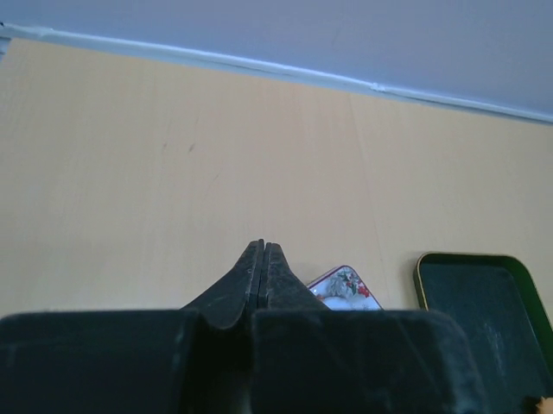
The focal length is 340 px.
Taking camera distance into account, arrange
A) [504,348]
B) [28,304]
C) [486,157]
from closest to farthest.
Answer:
1. [28,304]
2. [504,348]
3. [486,157]

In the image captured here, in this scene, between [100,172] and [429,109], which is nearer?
[100,172]

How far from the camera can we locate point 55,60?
1.511ft

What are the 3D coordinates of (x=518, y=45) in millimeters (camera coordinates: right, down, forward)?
(402, -281, 563)

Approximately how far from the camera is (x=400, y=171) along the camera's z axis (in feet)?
1.713

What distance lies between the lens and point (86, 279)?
343 millimetres

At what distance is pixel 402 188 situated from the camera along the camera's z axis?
0.506 metres

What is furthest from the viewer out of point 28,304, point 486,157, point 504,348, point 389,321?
point 486,157

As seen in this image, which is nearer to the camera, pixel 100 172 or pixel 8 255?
pixel 8 255

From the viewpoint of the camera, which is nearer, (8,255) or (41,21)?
(8,255)

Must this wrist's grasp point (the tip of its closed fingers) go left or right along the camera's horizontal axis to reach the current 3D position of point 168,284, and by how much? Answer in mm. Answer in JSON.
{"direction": "left", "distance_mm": 112}

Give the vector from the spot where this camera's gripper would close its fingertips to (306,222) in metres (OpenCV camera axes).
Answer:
(0.041, -0.003, 0.289)

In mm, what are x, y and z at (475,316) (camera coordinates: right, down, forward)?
(255, 136, 434)

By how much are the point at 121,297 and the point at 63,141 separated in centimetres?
21.0

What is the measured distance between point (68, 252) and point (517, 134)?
2.506 feet

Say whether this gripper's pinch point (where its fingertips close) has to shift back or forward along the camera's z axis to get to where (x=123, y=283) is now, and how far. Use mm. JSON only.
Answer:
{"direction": "forward", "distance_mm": 201}

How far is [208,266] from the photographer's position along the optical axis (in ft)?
1.248

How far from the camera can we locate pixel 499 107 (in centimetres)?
67.9

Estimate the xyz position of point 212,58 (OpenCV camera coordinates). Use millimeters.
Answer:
(-107, -248, 542)

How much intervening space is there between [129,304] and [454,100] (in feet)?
2.167

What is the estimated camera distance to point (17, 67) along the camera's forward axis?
0.440 m

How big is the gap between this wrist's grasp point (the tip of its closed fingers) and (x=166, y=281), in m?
0.248

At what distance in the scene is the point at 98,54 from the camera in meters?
0.485

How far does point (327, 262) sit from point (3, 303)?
336mm

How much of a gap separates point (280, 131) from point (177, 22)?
22.4 cm

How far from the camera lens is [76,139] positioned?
413 mm

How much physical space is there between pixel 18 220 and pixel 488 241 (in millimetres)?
606
